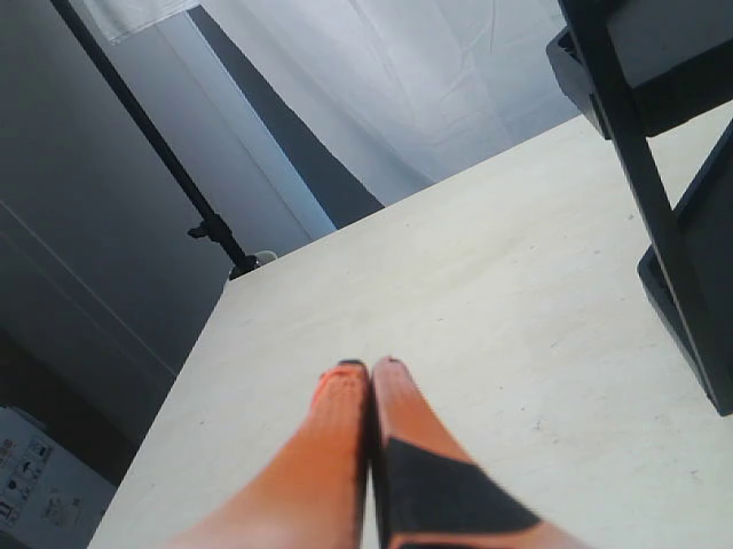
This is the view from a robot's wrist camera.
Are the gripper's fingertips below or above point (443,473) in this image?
above

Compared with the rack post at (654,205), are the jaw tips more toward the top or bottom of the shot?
bottom

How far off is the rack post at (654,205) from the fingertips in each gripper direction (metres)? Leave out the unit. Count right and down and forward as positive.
(+0.124, -0.003, +0.136)

